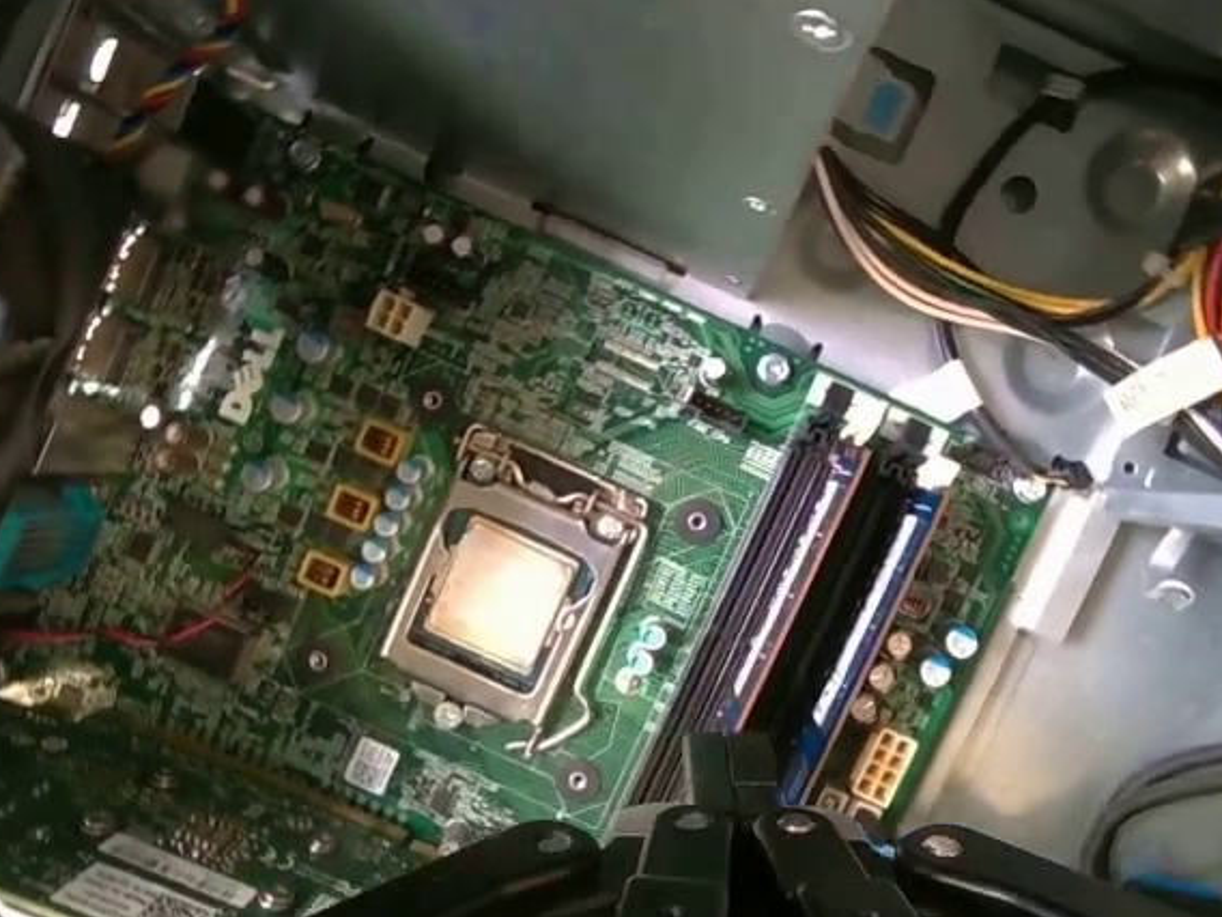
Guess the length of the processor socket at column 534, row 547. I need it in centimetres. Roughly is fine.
It's 7 centimeters long.
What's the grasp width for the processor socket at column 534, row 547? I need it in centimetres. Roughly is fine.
5 centimeters or so.
